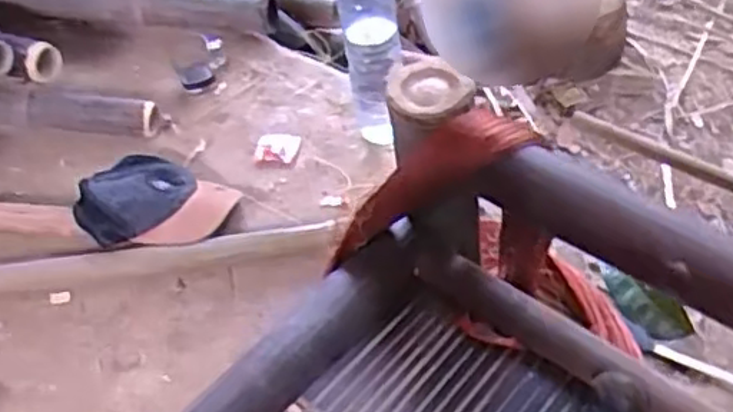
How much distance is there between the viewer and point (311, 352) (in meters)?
0.693

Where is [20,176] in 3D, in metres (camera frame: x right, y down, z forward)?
(-0.547, -0.048, 1.344)

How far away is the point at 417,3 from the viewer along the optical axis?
185.7cm

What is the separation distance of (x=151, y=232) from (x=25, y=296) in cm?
19.8

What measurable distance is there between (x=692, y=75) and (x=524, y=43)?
0.384m

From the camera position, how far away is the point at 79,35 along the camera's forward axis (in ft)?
5.136

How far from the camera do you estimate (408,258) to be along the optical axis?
76.1 cm

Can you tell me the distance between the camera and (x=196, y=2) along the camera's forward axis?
154.8 centimetres

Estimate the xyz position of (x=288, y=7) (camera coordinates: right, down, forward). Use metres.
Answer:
(-0.163, -0.416, 1.725)

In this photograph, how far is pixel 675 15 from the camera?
1850 mm

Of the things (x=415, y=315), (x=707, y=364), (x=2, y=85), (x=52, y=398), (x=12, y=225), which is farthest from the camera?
(x=2, y=85)

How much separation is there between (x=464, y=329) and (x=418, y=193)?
4.77 inches

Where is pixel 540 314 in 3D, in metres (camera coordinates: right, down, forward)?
(0.147, 0.091, 0.699)

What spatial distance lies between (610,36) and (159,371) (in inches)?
49.66

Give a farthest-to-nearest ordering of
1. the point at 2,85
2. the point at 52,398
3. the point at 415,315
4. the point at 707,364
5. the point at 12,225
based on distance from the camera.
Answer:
the point at 2,85, the point at 12,225, the point at 52,398, the point at 707,364, the point at 415,315

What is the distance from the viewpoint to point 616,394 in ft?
2.033

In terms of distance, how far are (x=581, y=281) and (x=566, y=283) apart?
22 millimetres

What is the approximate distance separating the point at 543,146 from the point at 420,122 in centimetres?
10.4

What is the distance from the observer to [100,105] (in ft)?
4.468

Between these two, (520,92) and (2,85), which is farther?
(520,92)

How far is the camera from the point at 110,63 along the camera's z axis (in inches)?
60.68

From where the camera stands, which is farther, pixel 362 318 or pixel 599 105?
pixel 599 105

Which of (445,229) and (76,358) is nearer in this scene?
(445,229)
